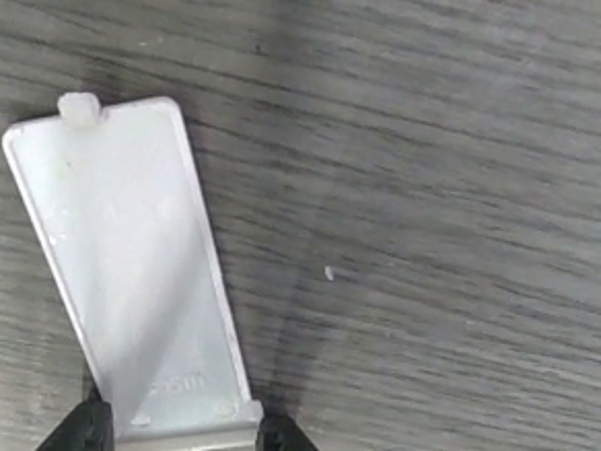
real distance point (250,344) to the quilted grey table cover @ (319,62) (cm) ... no quilted grey table cover in this image
battery cover pixel ... (128,264)
